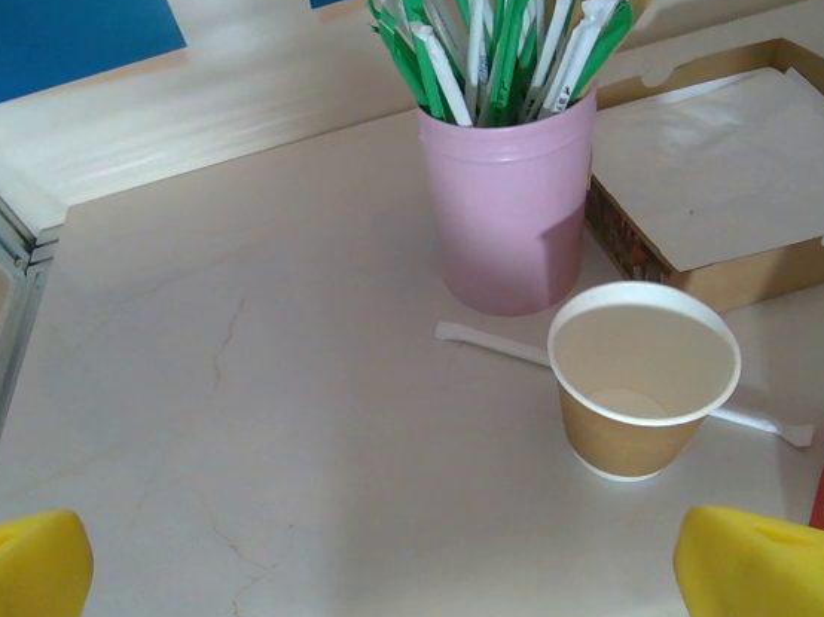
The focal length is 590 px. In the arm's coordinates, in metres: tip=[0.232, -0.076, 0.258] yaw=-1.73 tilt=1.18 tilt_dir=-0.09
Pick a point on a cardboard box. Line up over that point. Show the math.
Cardboard box: at (805, 263)
Going straight down, the gripper lands: below the image
Gap right in the image ≈ 0.244 m
Gap up in the image ≈ 0.242 m
Image right, in the arm's axes = (cos(yaw), sin(yaw)) = (cos(-1.73), sin(-1.73)) = (-0.159, -0.987)
Image up, in the arm's axes = (-sin(yaw), cos(yaw)) = (0.987, -0.159)
Move = gap right · image right + gap up · image up = 0.244 · (-0.159, -0.987) + 0.242 · (0.987, -0.159) = (0.200, -0.279) m
Goal = tip + move = (0.232, -0.076) + (0.200, -0.279) = (0.432, -0.355) m
Distance to move = √(0.200² + (-0.279)²) = 0.343 m
Lined up before the move (within 0.02 m)? 0.343 ≥ 0.02, so no
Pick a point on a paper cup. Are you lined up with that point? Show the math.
Paper cup: at (643, 356)
Going straight down, the gripper lands: below the image
Gap right in the image ≈ 0.120 m
Gap up in the image ≈ 0.174 m
Image right, in the arm's axes = (cos(yaw), sin(yaw)) = (cos(-1.73), sin(-1.73)) = (-0.159, -0.987)
Image up, in the arm's axes = (-sin(yaw), cos(yaw)) = (0.987, -0.159)
Move = gap right · image right + gap up · image up = 0.120 · (-0.159, -0.987) + 0.174 · (0.987, -0.159) = (0.153, -0.146) m
Goal = tip + move = (0.232, -0.076) + (0.153, -0.146) = (0.385, -0.222) m
Distance to move = √(0.153² + (-0.146)²) = 0.211 m
Lined up (within 0.02 m)? 0.211 ≥ 0.02, so no
